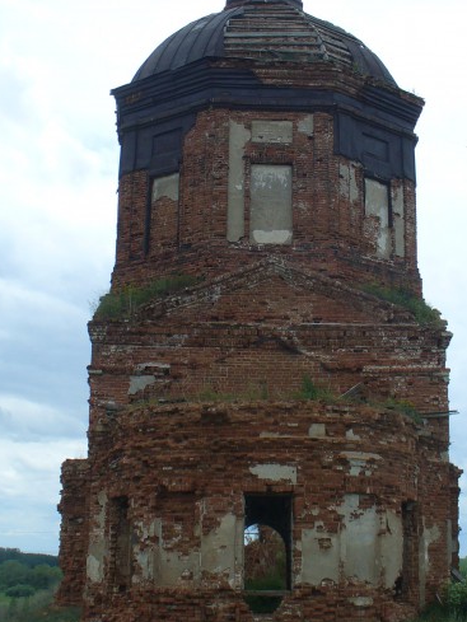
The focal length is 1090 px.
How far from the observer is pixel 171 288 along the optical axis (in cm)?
1757

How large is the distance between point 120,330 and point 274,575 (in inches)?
271

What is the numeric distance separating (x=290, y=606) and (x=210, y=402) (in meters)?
2.73

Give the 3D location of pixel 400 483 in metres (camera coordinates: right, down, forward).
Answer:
(2.23, 2.32, 14.59)

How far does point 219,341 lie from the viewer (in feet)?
54.8

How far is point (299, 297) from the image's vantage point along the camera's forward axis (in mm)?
17091

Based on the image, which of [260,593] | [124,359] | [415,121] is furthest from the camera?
[415,121]

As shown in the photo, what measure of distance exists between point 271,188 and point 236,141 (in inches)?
40.8

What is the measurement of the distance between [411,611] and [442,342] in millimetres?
4297

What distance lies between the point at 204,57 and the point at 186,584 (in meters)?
9.07

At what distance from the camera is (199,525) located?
45.3ft

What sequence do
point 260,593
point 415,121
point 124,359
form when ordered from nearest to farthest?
point 260,593 < point 124,359 < point 415,121

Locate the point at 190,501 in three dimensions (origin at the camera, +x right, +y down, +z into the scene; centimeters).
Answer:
(-55, 244, 1400)

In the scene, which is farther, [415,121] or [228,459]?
[415,121]

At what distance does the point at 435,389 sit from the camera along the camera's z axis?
1662 centimetres

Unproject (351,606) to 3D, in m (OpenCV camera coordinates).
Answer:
(1.47, 3.67, 13.63)

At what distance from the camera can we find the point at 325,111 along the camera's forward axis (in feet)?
60.7

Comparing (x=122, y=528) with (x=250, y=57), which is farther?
(x=250, y=57)

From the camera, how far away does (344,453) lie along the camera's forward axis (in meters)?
14.0

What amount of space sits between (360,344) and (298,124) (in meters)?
4.15

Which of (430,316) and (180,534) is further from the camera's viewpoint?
(430,316)

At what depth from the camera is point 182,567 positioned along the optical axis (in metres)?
13.7

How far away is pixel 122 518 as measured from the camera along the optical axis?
15.0 meters
